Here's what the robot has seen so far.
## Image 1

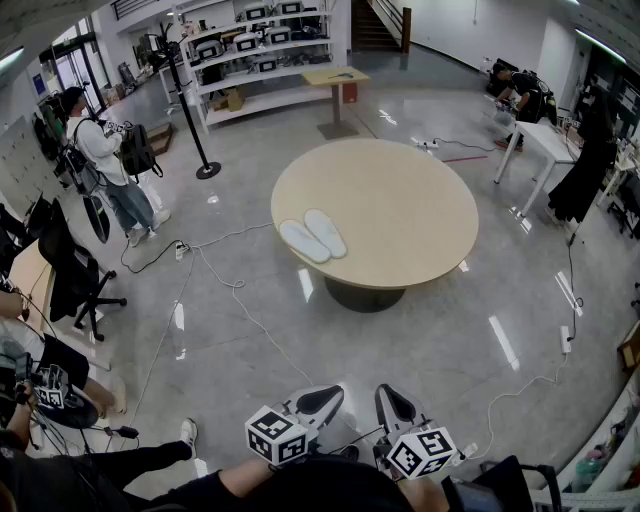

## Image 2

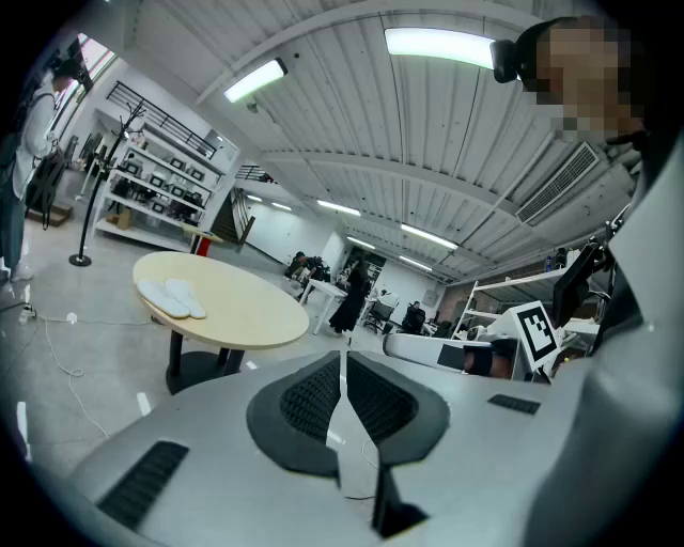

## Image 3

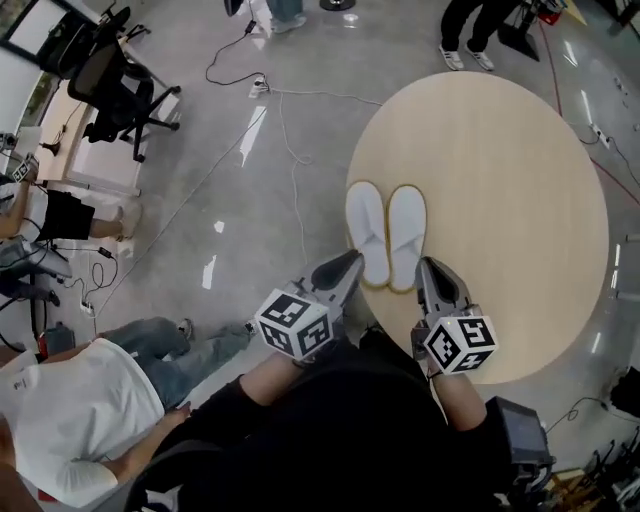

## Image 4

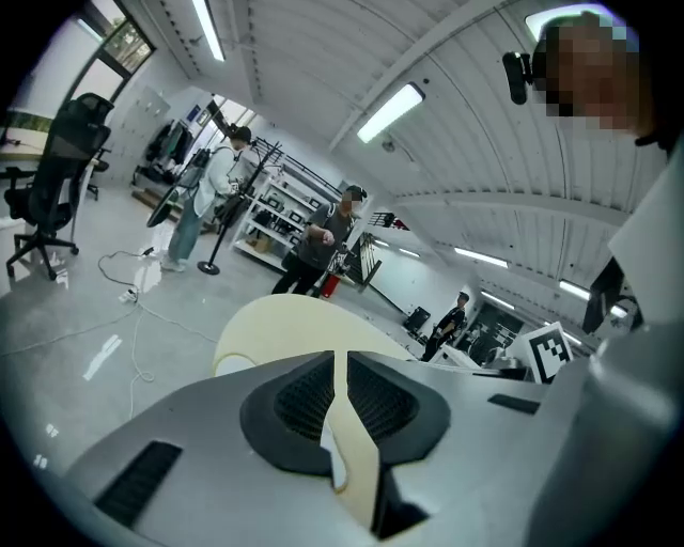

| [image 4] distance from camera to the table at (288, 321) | 0.53 m. |
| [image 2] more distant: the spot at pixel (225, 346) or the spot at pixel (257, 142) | The spot at pixel (257, 142). |
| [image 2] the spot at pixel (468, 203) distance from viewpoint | 2.09 m. |
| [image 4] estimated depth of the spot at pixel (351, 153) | 3.04 m. |
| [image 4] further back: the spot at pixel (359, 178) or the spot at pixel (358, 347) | The spot at pixel (359, 178). |
